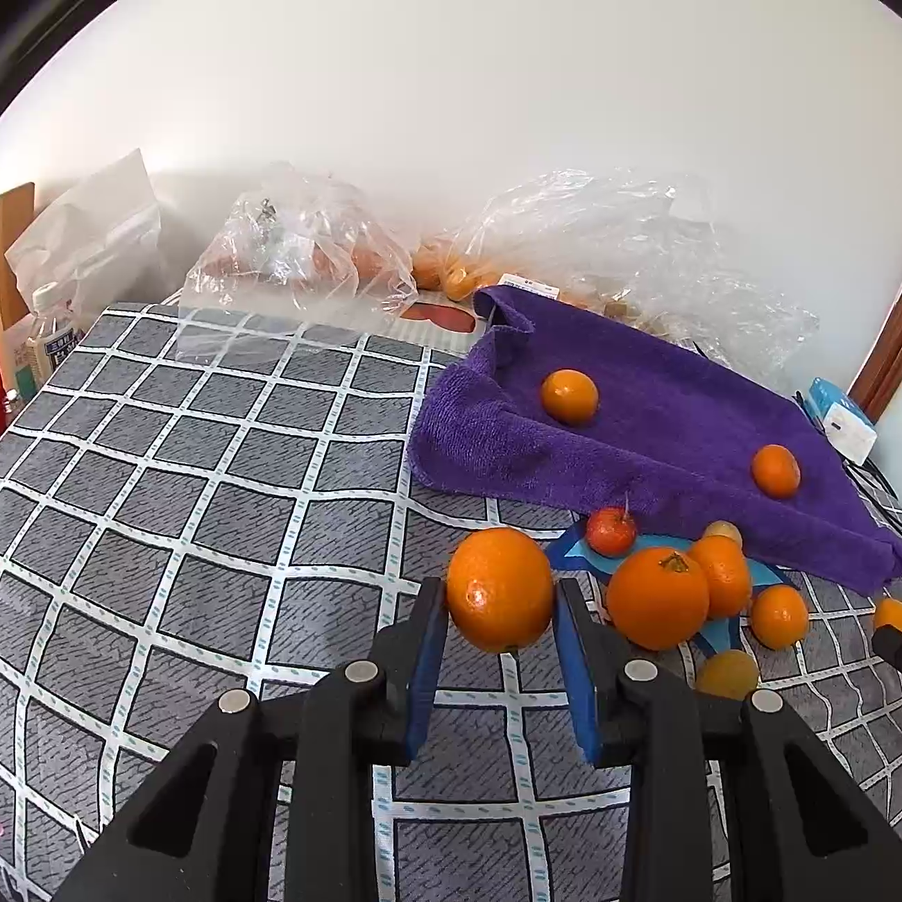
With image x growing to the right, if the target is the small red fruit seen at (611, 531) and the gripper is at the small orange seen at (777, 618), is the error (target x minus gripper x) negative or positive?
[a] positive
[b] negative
b
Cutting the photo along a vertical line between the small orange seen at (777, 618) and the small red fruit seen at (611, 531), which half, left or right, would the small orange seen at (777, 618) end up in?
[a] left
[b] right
b
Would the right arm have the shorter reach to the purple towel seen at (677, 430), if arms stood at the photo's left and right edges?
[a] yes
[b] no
a
